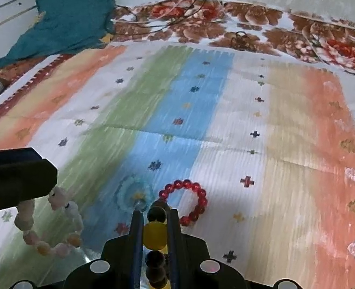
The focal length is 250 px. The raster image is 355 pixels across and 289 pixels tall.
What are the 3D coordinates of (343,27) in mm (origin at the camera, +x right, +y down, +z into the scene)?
(637, -448, 717)

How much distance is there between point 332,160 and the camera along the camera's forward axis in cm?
36.4

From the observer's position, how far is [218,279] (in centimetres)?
6.9

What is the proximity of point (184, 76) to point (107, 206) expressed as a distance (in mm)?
370

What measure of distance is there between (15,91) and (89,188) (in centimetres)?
50.9

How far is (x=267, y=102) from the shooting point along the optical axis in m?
0.489

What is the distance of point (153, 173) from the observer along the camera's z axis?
1.221 ft

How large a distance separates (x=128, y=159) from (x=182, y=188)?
106 millimetres

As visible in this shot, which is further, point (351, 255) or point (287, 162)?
point (287, 162)

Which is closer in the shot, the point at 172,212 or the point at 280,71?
the point at 172,212

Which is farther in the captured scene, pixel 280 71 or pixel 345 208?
pixel 280 71

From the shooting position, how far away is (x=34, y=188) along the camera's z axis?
9.5 centimetres

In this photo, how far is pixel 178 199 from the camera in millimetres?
334

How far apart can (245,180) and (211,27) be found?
2.136 ft

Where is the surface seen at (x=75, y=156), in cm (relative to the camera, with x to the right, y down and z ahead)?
(-17.6, 1.8, 40.5)

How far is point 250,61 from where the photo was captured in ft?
2.084

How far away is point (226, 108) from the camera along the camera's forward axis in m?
0.480

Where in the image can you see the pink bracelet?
[50,232]
